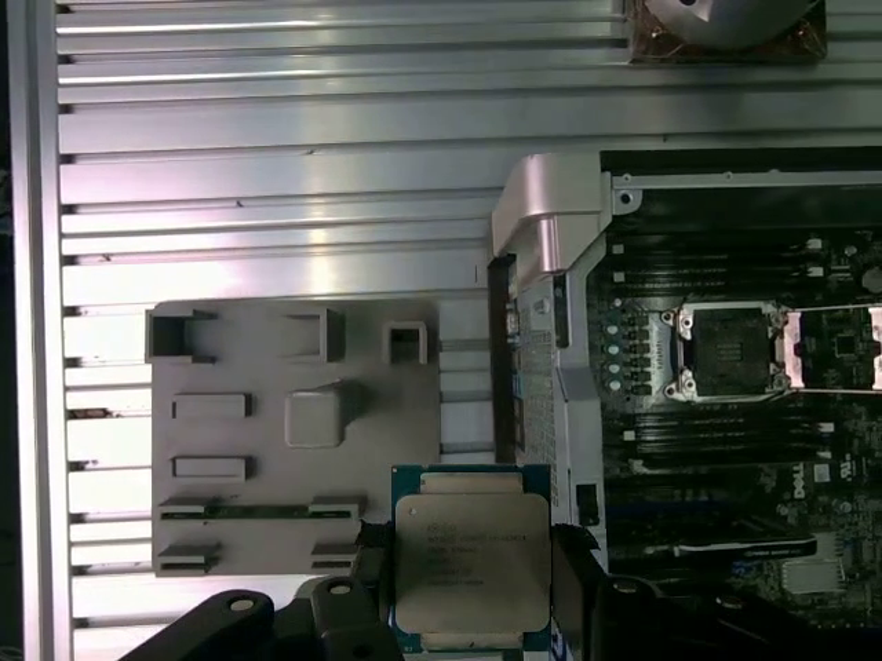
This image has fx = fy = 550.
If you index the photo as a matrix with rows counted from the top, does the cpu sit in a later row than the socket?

Yes.

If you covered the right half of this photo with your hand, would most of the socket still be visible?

No.

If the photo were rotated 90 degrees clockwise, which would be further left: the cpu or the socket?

The cpu.

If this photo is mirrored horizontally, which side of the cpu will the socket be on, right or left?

Left.

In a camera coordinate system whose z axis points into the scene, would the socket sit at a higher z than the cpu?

Yes.

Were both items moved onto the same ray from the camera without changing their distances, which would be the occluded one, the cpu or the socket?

The socket.

